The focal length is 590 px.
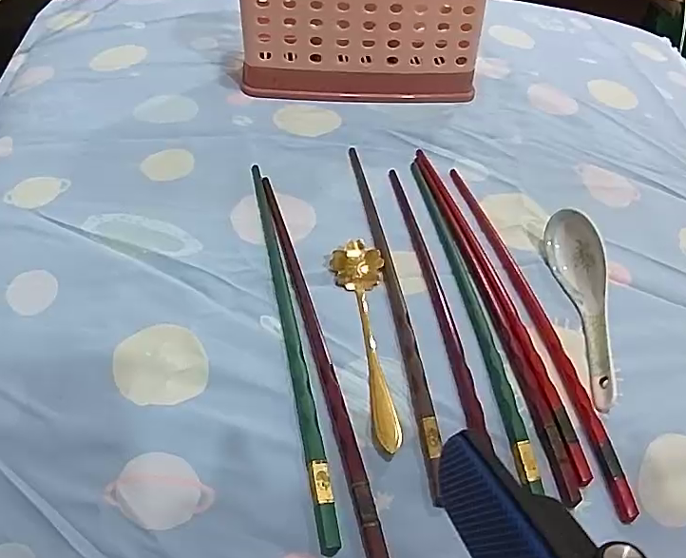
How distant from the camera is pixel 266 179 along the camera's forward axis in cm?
35.6

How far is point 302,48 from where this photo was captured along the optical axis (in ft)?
1.329

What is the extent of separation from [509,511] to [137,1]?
2.071 ft

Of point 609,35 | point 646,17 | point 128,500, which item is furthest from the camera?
point 646,17

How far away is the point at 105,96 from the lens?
16.59 inches

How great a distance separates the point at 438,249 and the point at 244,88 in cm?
20.8

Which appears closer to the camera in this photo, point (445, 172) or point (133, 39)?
point (445, 172)

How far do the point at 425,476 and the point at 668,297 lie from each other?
0.660ft

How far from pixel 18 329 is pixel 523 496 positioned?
0.263m

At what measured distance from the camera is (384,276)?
315 millimetres

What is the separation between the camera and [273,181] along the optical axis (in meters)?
0.361

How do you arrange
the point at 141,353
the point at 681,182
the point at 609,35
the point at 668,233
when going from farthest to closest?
the point at 609,35 → the point at 681,182 → the point at 668,233 → the point at 141,353

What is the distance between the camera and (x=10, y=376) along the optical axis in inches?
9.74

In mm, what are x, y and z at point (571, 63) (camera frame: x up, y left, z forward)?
(205, -237, 524)

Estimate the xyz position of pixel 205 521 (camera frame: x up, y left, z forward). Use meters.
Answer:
(-0.098, 0.051, 0.217)

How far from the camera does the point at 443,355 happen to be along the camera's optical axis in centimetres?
28.5

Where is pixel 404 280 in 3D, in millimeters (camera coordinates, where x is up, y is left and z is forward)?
(-1, -33, 315)

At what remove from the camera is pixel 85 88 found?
43.0 cm

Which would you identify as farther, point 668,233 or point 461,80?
point 461,80

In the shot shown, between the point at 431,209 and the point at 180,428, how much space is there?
198mm

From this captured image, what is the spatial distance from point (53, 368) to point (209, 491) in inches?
3.95

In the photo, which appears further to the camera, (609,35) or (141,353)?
(609,35)

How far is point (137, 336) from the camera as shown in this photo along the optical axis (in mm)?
273
